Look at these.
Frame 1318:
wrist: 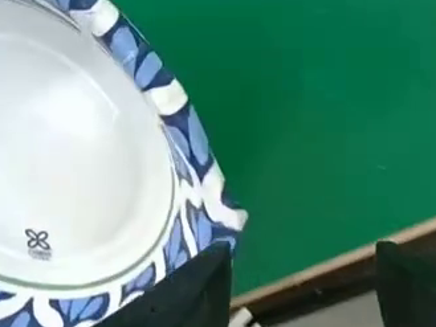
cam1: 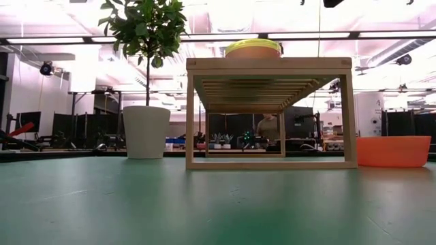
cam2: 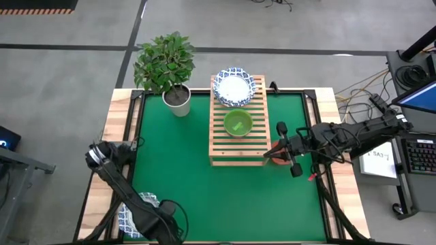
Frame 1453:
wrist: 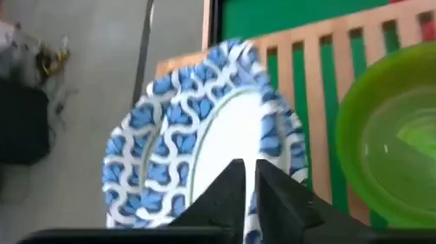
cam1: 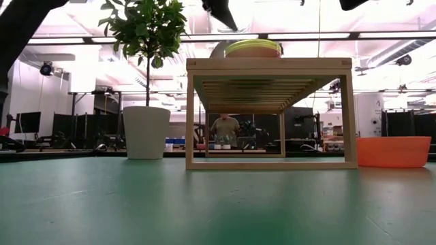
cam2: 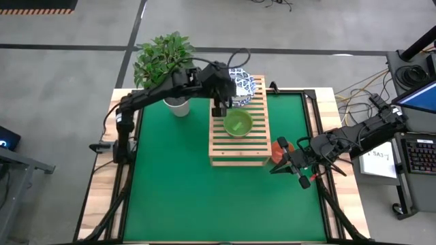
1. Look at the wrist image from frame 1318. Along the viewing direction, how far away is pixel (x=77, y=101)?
Close to 17.5 centimeters.
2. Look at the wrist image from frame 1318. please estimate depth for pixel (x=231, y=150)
18.6 centimeters or so.
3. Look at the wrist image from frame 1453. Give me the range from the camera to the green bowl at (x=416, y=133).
Its depth is about 19.5 centimeters.
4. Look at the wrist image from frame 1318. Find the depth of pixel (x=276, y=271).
Approximately 21.4 centimeters.
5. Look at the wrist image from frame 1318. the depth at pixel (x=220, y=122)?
Somewhere near 18.1 centimeters.
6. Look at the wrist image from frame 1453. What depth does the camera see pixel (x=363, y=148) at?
Somewhere near 20.0 centimeters.
